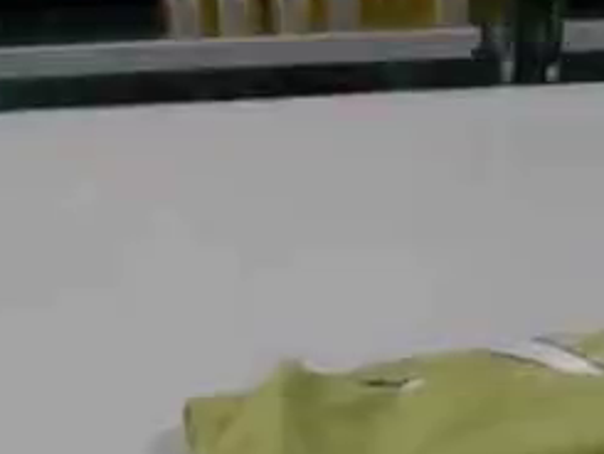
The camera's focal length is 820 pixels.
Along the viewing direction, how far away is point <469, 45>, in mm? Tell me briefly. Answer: The depth of point <469, 45> is 1148 millimetres.
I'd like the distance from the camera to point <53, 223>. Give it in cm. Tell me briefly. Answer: The range from the camera to point <53, 223> is 47.1 centimetres.
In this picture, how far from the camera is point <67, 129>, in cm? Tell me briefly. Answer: The range from the camera to point <67, 129> is 62.0 centimetres.
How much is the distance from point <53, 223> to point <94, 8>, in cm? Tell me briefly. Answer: The distance from point <53, 223> to point <94, 8> is 76.5 centimetres.
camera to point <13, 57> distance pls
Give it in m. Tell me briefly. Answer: In this image, the depth of point <13, 57> is roughly 1.137 metres.
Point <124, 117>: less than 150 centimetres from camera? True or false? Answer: True.
